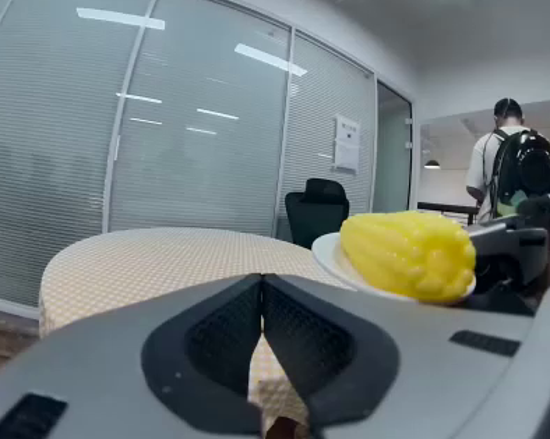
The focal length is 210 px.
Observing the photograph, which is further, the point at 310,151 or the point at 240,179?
the point at 310,151

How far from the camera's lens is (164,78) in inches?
36.97

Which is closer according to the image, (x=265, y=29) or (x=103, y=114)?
(x=103, y=114)

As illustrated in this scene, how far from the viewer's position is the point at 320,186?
4.628 ft

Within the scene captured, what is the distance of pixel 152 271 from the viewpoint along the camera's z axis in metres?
0.561

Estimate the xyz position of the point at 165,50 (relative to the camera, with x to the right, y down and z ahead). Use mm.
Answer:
(-648, -985, 892)

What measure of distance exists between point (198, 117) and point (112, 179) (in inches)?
24.27

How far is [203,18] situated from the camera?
0.935m

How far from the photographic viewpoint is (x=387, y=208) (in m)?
2.486

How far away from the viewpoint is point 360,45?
167.2 centimetres

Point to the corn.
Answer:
(411, 252)

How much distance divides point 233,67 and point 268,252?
1.172 meters

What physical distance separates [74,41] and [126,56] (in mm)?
353

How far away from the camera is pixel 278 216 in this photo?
1520mm

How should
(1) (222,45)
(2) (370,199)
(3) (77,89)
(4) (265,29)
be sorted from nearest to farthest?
1. (3) (77,89)
2. (1) (222,45)
3. (4) (265,29)
4. (2) (370,199)

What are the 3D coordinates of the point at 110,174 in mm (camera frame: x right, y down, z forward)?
(-887, -207, 930)

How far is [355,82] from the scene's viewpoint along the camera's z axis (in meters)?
1.696

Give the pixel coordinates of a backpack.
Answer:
(514,169)

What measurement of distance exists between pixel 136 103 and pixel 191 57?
457 mm
